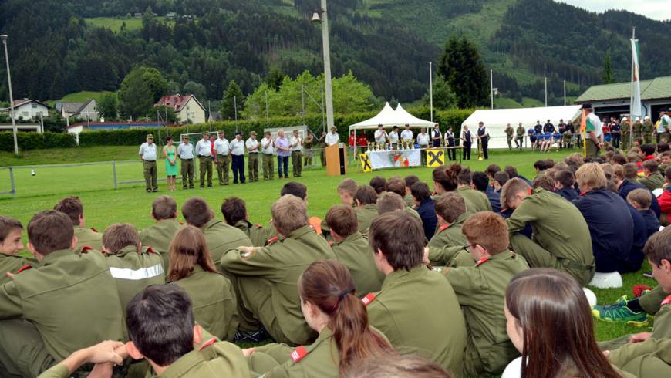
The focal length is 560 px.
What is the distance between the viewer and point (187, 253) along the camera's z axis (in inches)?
179

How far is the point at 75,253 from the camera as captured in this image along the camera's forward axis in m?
4.29

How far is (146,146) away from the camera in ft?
64.0

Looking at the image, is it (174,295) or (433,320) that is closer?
(174,295)

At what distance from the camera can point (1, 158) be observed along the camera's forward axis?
46.2 meters

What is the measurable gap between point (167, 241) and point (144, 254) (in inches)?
57.8

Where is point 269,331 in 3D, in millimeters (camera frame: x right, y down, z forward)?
(-625, 1348, 5293)

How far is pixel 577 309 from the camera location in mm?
2166

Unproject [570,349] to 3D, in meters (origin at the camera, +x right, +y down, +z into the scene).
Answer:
(0.91, 0.62, 2.16)

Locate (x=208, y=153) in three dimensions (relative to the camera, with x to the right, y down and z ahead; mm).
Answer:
(-4636, -1311, 20422)

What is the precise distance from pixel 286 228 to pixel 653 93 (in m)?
65.4

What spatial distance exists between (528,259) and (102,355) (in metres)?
4.56

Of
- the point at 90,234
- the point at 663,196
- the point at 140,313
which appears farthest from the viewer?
the point at 663,196

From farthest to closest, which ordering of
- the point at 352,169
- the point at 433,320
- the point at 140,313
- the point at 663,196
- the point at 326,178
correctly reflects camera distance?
the point at 352,169 > the point at 326,178 > the point at 663,196 > the point at 433,320 > the point at 140,313

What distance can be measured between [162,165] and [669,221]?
31.5 metres

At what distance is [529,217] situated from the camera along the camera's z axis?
19.8ft

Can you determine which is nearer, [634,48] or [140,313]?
[140,313]

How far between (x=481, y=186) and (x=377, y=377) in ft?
26.1

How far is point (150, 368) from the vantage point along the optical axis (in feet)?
12.8

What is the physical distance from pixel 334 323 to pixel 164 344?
82 cm

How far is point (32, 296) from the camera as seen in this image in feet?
12.6

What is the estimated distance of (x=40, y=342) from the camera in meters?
4.11

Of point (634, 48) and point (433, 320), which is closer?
point (433, 320)
